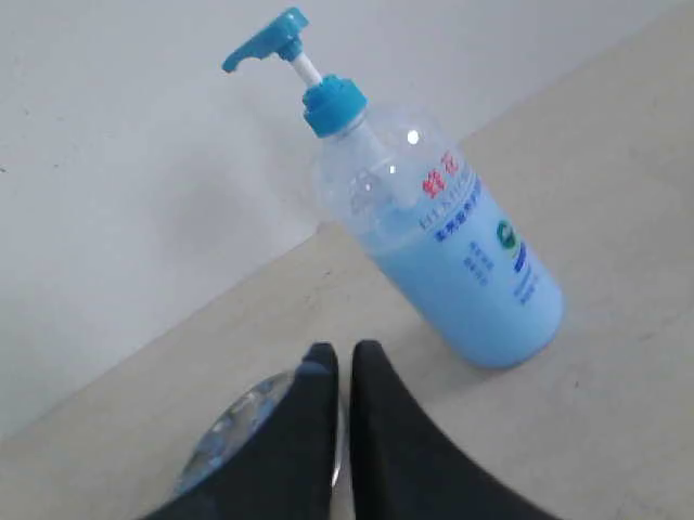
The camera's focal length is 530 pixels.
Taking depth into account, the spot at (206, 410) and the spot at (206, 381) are 5.4 cm apart.
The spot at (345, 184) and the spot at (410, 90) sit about 36.2 cm from each other.
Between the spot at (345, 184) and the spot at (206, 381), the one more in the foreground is the spot at (345, 184).
